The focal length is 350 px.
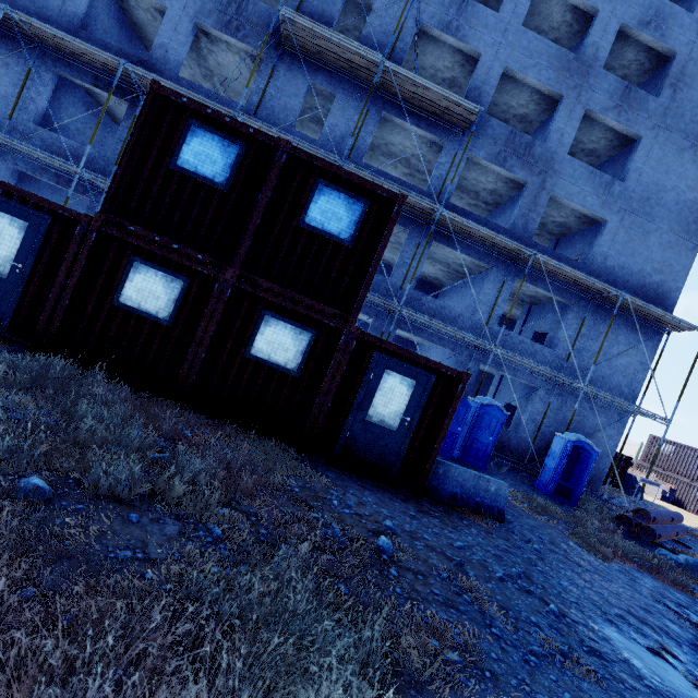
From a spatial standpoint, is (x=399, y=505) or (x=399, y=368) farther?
(x=399, y=368)

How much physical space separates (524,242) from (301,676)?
1650 centimetres

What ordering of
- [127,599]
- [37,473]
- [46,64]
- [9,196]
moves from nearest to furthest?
[127,599], [37,473], [9,196], [46,64]

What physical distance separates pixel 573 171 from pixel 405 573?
17664 mm

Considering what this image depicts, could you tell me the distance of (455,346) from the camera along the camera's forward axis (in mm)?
15008

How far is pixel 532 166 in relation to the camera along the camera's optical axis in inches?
591

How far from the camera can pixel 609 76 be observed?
1515 centimetres

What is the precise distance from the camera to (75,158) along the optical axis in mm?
13422

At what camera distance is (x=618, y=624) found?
5.01 meters

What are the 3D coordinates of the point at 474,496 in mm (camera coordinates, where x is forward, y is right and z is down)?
(7332, 2646, 3105)

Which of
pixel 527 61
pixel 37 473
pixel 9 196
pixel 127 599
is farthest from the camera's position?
pixel 527 61

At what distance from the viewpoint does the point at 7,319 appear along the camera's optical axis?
6.05m

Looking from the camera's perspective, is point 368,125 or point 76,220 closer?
point 76,220

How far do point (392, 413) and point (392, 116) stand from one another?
13361 millimetres

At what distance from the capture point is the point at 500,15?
14.6 meters

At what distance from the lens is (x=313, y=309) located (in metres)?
7.05

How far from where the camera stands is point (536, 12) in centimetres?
1650

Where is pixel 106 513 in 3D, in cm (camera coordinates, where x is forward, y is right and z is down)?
(312, -217, 147)

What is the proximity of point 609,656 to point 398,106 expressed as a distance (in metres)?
17.1

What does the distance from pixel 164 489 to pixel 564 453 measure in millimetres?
12528

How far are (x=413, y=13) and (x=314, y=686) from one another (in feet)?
66.2

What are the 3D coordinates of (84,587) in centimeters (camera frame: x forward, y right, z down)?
(229, -173, 156)
